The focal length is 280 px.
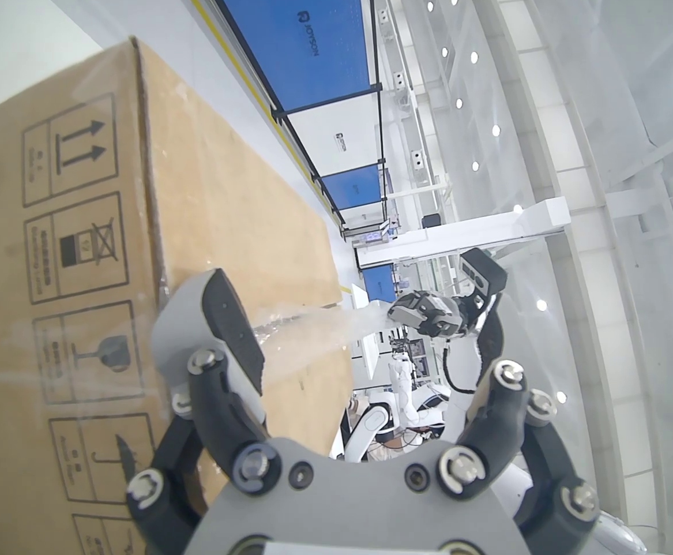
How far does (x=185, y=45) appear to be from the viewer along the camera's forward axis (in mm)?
1594

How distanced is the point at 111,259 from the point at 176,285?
2.3 cm

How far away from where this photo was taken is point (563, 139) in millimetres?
5227

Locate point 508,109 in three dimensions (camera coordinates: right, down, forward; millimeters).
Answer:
(4038, -3966, 6093)

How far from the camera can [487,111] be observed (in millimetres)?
6256

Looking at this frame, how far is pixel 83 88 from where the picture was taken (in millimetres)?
105

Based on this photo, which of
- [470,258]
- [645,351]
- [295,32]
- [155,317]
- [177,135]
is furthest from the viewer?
[645,351]

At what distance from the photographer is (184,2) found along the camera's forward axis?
5.296 ft

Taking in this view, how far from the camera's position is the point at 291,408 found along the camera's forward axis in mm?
183

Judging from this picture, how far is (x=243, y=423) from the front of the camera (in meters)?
0.070

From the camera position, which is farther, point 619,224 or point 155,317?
point 619,224

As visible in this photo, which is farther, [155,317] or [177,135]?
[177,135]

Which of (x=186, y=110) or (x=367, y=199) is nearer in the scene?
(x=186, y=110)

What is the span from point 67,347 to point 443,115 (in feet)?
28.734

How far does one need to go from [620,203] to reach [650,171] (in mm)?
635

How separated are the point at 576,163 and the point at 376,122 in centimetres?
480.8

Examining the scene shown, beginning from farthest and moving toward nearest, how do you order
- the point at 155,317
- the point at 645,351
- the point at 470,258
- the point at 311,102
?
1. the point at 645,351
2. the point at 311,102
3. the point at 470,258
4. the point at 155,317

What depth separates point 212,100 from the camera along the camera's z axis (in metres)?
1.826

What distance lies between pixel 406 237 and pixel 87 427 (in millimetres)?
7027

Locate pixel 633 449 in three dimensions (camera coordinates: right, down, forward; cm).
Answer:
(522.9, 304.8, 397.7)

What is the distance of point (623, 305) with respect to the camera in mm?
4288

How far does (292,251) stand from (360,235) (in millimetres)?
6953

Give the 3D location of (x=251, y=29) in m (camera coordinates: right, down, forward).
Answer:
(-0.666, -1.918, 2.105)
